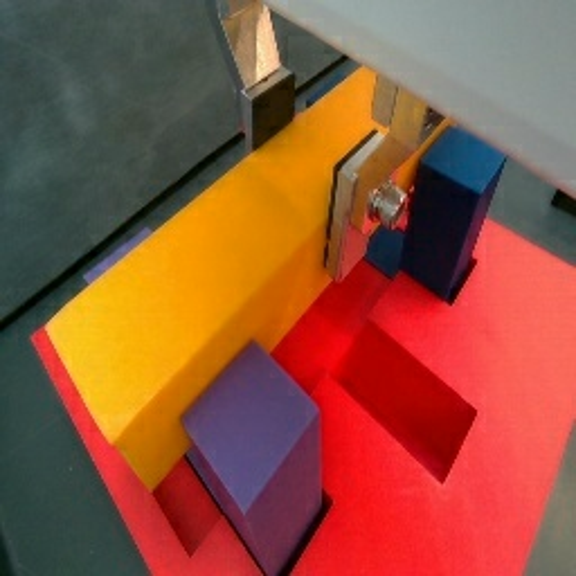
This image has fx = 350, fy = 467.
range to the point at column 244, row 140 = 0.38 m.
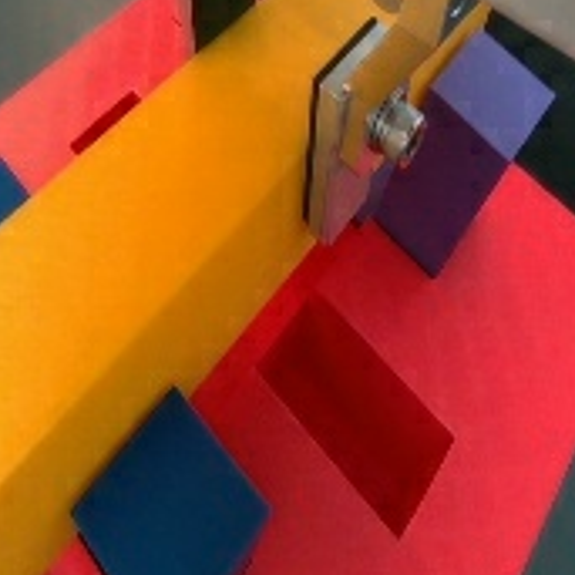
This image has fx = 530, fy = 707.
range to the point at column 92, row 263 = 0.10 m.
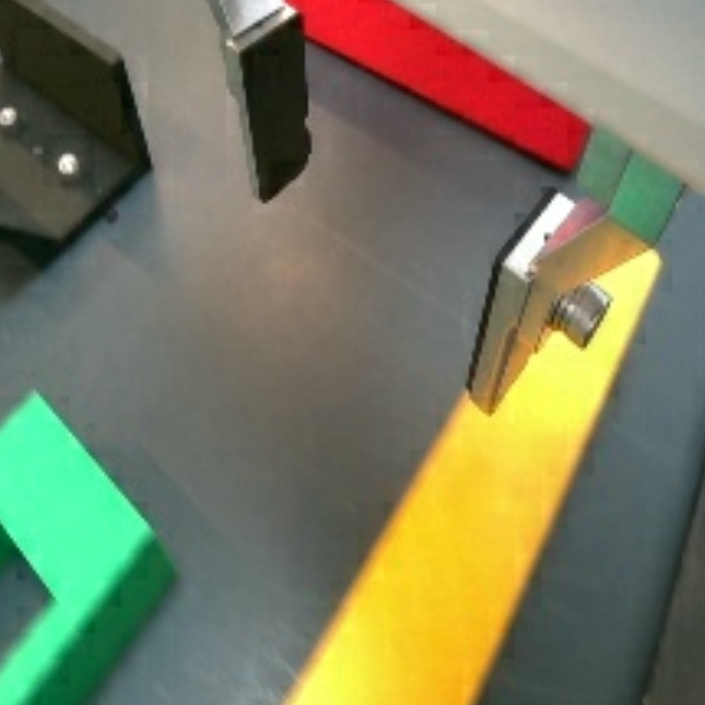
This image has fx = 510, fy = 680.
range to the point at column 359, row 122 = 0.29 m.
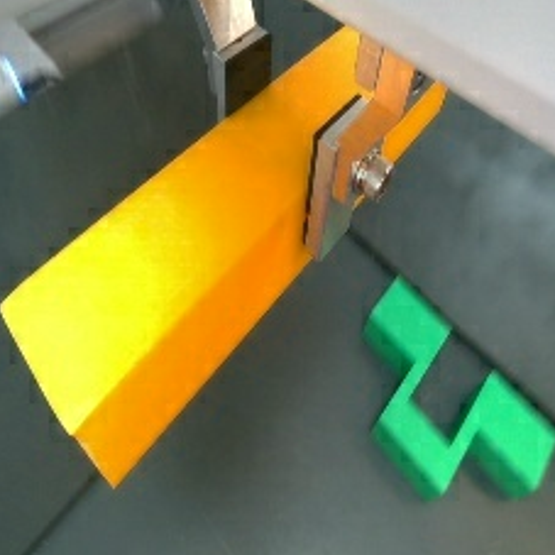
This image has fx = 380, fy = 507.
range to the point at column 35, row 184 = 0.26 m.
